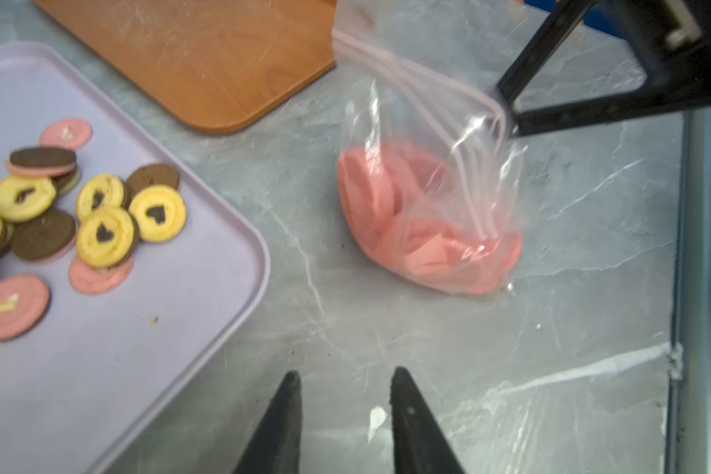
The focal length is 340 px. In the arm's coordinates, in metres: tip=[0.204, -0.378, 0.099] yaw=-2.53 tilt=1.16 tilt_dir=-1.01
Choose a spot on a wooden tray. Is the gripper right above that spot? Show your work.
Wooden tray: pixel (212, 26)
Where the gripper would land: (329, 431)
Offset right in the image ≈ -0.124 m
Offset up in the image ≈ 0.308 m
Image right, in the arm's axes = (cos(yaw), sin(yaw)) = (cos(-2.53), sin(-2.53)) = (-0.819, -0.574)
Image up, in the arm's axes = (-sin(yaw), cos(yaw)) = (0.574, -0.819)
Move = offset right × image right + offset up × image up = -0.124 × (-0.819, -0.574) + 0.308 × (0.574, -0.819) = (0.278, -0.181) m
Target = tip + move = (0.204, -0.378) + (0.278, -0.181) = (0.482, -0.559) m
Distance to move = √(0.278² + (-0.181)²) = 0.332 m
Lined up (within 0.02 m)? 0.332 ≥ 0.02, so no
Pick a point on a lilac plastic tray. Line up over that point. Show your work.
Lilac plastic tray: pixel (49, 401)
Where the gripper would land: (329, 431)
Offset right in the image ≈ -0.125 m
Offset up in the image ≈ 0.010 m
Image right, in the arm's axes = (cos(yaw), sin(yaw)) = (cos(-2.53), sin(-2.53)) = (-0.819, -0.574)
Image up, in the arm's axes = (-sin(yaw), cos(yaw)) = (0.574, -0.819)
Move = offset right × image right + offset up × image up = -0.125 × (-0.819, -0.574) + 0.010 × (0.574, -0.819) = (0.108, 0.064) m
Target = tip + move = (0.204, -0.378) + (0.108, 0.064) = (0.312, -0.314) m
Distance to move = √(0.108² + 0.064²) = 0.126 m
Already lined up (within 0.02 m)? 0.126 ≥ 0.02, so no
